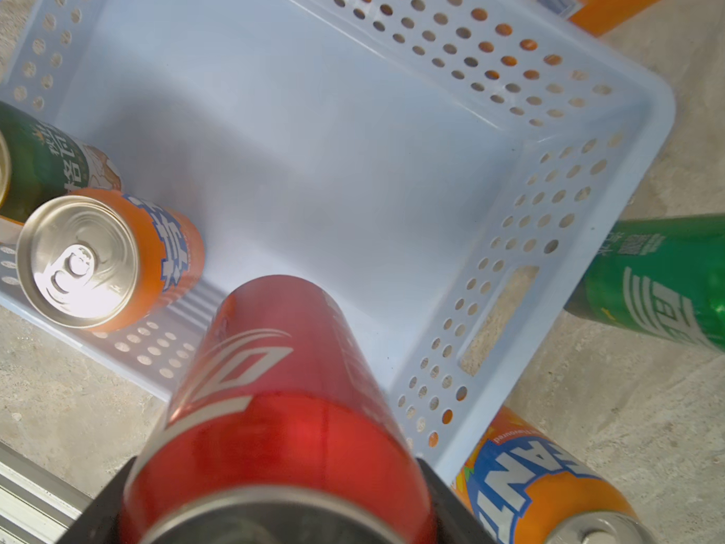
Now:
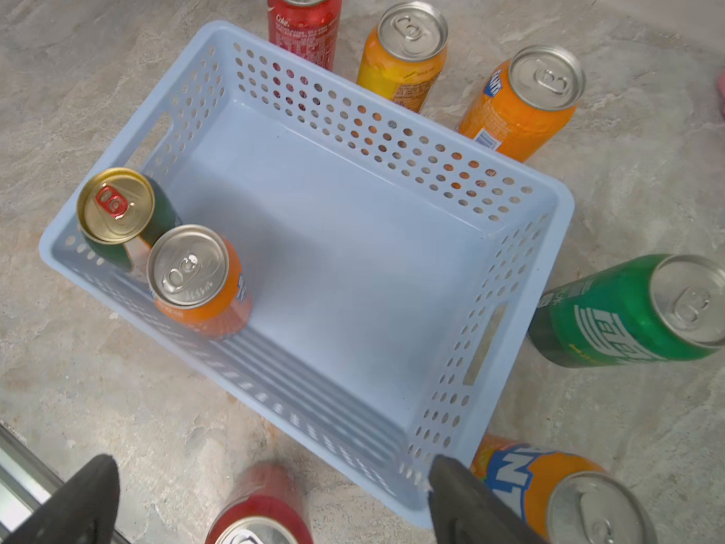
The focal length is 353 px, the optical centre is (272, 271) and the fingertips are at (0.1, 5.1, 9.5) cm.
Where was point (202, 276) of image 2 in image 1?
[102, 277]
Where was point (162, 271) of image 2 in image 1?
[43, 270]
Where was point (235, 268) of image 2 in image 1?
[152, 255]
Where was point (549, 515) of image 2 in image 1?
out of view
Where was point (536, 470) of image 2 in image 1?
[537, 495]
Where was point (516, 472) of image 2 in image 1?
[511, 489]
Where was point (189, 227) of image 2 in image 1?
[70, 197]
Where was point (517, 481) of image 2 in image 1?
[510, 501]
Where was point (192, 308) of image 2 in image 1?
[96, 325]
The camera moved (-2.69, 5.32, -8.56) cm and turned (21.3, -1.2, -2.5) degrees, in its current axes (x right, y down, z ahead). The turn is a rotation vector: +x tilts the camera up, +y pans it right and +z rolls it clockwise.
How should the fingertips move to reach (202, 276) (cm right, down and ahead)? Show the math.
Match in image 1: (102, 277)
Lens distortion: small
Corrected for the turn = (102, 277) rotated by (-21.3, 1.2, 2.5) degrees = (96, 407)
Disparity in y = 407 - 276 = 131 px
Pixels from centre = 407 - 271 = 136 px
Depth = (focal length · move down - pixels from centre · move ahead) / disparity = (353 · 5.32 - 136 · (-8.56)) / 131 = (1877.96 - (-1164.16)) / 131 = 3042.12 / 131 = 23.2 cm
Right of the camera = (x - centre x) · depth / focal length = (202 - 272) · 23.2 / 353 = -4.6 cm
Down from the camera = (y - centre y) · depth / focal length = (276 - 271) · 23.2 / 353 = 0.3 cm
From the fingertips = (right, down, depth) - fingertips = (-4.6, 0.3, 23.2) - (0.1, 5.1, 9.5) = (-4.7, -4.8, 13.7) cm
Is that point where the fingertips would close? no
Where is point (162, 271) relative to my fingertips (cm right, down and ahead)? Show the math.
Match in image 1: (43, 270)
Lens distortion: small
Corrected for the turn = (43, 270) rotated by (-21.3, 1.2, 2.5) degrees = (36, 396)
Disparity in x = 36 - 162 = -126 px
Pixels from centre = 36 - 272 = -236 px
Depth = (focal length · move right - pixels from centre · move ahead) / disparity = (353 · (-2.69) - (-236) · (-8.56)) / (-126) = (-949.57 - 2020.16) / (-126) = -2969.73 / (-126) = 23.6 cm
Right of the camera = (x - centre x) · depth / focal length = (162 - 272) · 23.6 / 353 = -7.4 cm
Down from the camera = (y - centre y) · depth / focal length = (271 - 271) · 23.6 / 353 = 0.0 cm
From the fingertips = (right, down, depth) - fingertips = (-7.4, 0.0, 23.6) - (0.1, 5.1, 9.5) = (-7.5, -5.1, 14.1) cm
Is that point where the fingertips would close? no
